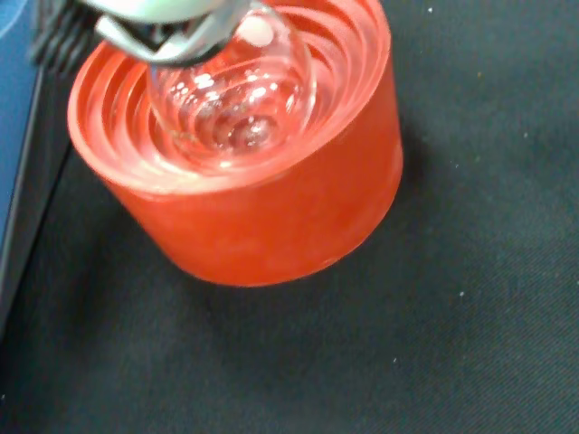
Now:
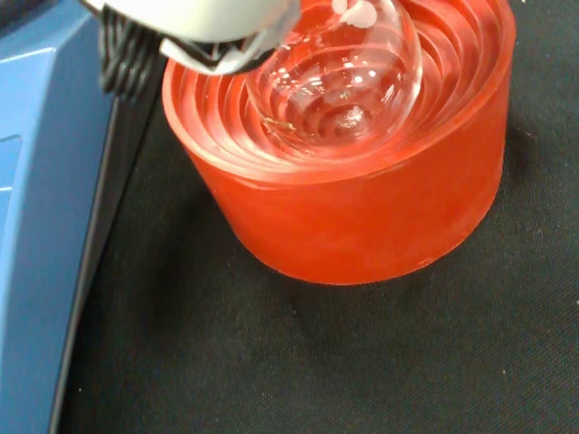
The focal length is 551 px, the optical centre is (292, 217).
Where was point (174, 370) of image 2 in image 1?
[92, 374]
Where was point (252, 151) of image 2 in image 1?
[158, 165]
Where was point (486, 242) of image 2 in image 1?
[383, 241]
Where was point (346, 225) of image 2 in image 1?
[245, 231]
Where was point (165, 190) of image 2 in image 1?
[88, 200]
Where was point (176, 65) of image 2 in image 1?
[85, 82]
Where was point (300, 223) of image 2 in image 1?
[203, 231]
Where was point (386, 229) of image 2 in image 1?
[284, 233]
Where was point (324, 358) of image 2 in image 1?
[234, 356]
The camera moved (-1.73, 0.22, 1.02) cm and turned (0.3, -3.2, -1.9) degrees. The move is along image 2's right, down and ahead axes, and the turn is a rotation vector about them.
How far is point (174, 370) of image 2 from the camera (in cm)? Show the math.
Match in image 1: (92, 374)
Lens distortion: small
With the camera's turn undone = (92, 374) rotated by (-0.3, 3.2, 1.9) degrees = (121, 368)
Disparity in x = 121 - 174 = -53 px
Pixels from centre = 121 - 292 = -171 px
Depth = (focal length * move right - pixels from centre * move ahead) / disparity = (551 * (-1.73) - (-171) * 1.02) / (-53) = (-953.23 - (-174.42)) / (-53) = -778.81 / (-53) = 14.7 cm
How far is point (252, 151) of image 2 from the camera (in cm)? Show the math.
Match in image 1: (158, 165)
Lens distortion: small
With the camera's turn undone = (158, 165) rotated by (-0.3, 3.2, 1.9) degrees = (192, 165)
Disparity in x = 192 - 252 = -60 px
Pixels from centre = 192 - 292 = -100 px
Depth = (focal length * move right - pixels from centre * move ahead) / disparity = (551 * (-1.73) - (-100) * 1.02) / (-60) = (-953.23 - (-102)) / (-60) = -851.23 / (-60) = 14.2 cm
